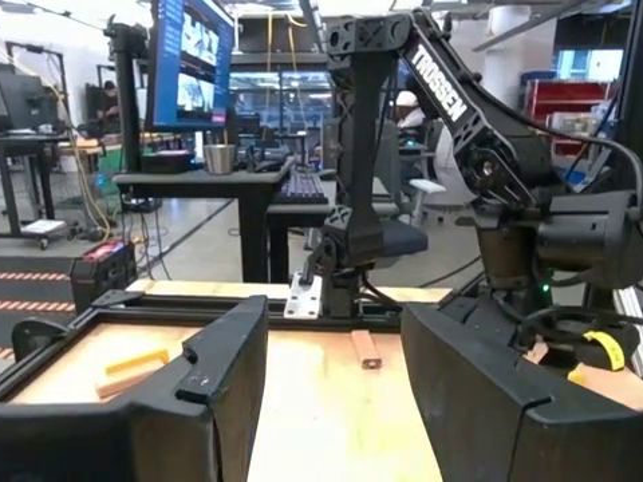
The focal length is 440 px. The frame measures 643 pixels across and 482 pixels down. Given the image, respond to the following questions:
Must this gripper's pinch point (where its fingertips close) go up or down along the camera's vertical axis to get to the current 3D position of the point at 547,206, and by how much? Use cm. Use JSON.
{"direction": "up", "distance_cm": 5.0}

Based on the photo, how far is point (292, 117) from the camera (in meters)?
4.813

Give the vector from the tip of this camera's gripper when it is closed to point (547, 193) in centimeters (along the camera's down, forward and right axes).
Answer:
(-6.2, 28.1, 19.4)

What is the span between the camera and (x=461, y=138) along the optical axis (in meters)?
0.429

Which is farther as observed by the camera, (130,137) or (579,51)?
(579,51)

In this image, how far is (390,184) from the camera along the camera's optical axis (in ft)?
7.378

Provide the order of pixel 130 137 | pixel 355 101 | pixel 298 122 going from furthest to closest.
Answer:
pixel 298 122, pixel 130 137, pixel 355 101

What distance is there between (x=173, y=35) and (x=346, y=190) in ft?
2.731

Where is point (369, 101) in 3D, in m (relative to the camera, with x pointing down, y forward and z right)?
(-0.175, 0.547, 0.059)

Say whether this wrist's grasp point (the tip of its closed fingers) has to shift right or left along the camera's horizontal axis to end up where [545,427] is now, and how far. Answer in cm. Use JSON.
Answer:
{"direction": "right", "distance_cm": 2.2}

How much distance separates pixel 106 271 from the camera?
2.347 metres

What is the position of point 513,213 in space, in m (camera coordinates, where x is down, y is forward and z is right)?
(-0.025, 0.399, 0.174)

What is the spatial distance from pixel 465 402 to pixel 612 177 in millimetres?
603

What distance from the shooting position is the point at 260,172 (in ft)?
4.034

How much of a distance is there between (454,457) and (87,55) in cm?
596.8

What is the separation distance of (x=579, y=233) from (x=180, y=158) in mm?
1078

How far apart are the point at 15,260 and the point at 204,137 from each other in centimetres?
283.2

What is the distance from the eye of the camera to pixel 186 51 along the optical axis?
3.999 ft

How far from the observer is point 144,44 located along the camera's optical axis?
1.174 metres

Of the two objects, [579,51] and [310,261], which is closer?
[310,261]

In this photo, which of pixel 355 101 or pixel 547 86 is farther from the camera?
pixel 547 86

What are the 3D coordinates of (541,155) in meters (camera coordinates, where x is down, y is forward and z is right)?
(-0.080, 0.412, 0.206)

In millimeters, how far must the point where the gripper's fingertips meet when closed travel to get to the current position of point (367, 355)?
459

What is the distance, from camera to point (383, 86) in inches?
22.44

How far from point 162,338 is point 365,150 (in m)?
0.380

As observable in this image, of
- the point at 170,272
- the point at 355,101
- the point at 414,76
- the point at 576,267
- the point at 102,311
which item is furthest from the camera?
the point at 170,272

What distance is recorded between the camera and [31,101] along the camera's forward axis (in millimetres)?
3607
